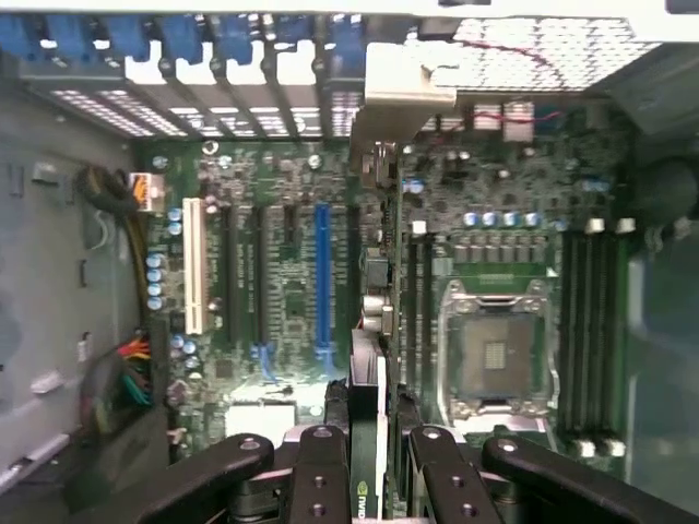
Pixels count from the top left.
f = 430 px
Q: Judging by the image, how wide do you think the CPU socket is?
[A] 7.9 cm [B] 3.7 cm [C] 36.5 cm [D] 17.0 cm
A: A
Q: Measure the gpu at (367, 383) to the motherboard at (284, 296), straight line.
[A] 148.9 cm [B] 16.2 cm [C] 34.0 cm [D] 71.1 cm
A: B
Q: Please report the distance between the lens and the gpu.
[A] 13.0 cm [B] 2.2 cm [C] 7.2 cm [D] 3.9 cm
A: A
